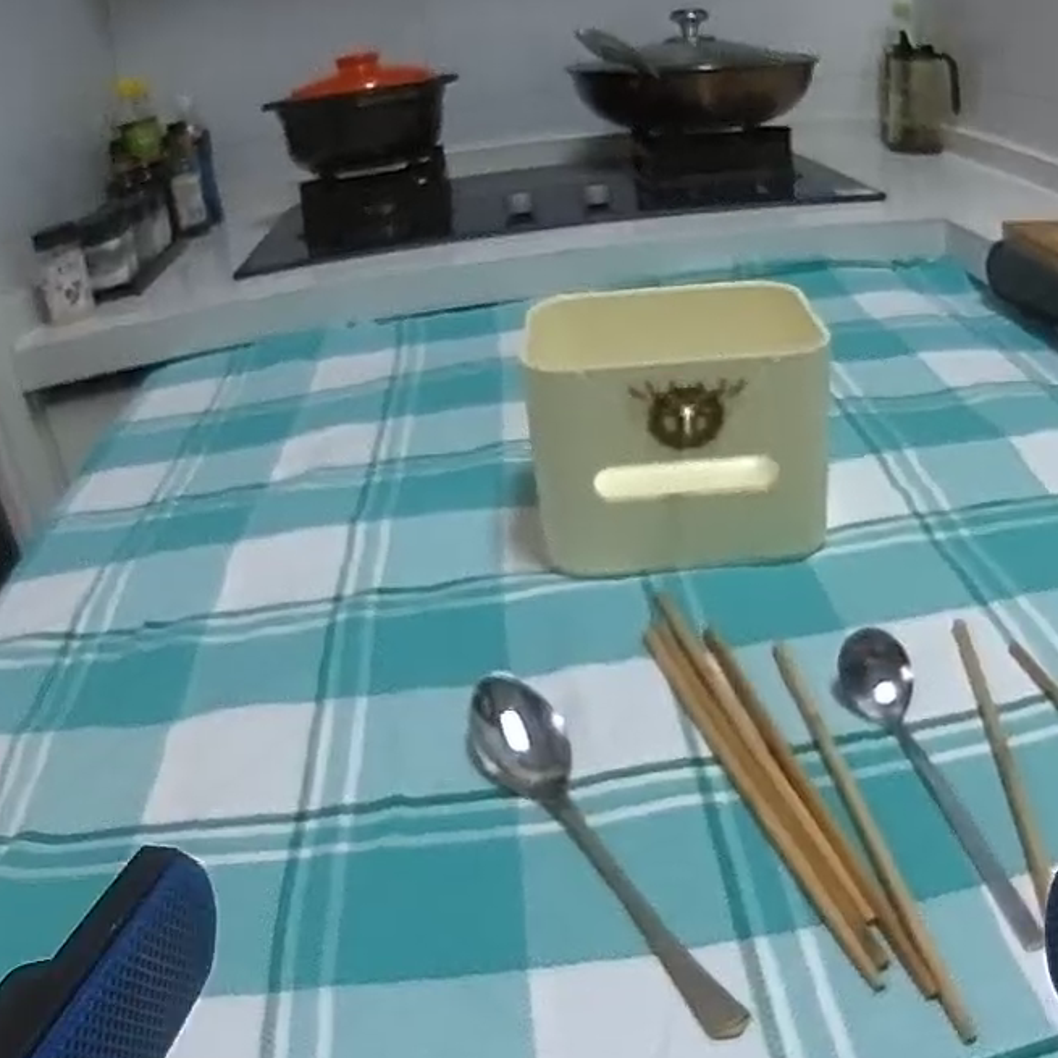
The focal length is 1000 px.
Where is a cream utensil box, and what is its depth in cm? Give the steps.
Location: (672, 406)
Edges: (531, 439), (825, 417)
Size in the image = √((825 − 531)² + (439 − 417)²) = 295 px
True size ≈ 15.4 cm
Distance = focal length × true size ÷ size in the image = 1000 × 15.4 ÷ 295 = 52.2 cm
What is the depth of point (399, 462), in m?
0.70
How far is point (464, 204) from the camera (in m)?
1.19
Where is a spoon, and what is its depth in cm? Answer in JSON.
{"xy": [519, 742], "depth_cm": 41.7}
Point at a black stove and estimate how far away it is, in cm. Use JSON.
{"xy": [708, 173], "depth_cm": 117.8}
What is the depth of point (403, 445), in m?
0.72
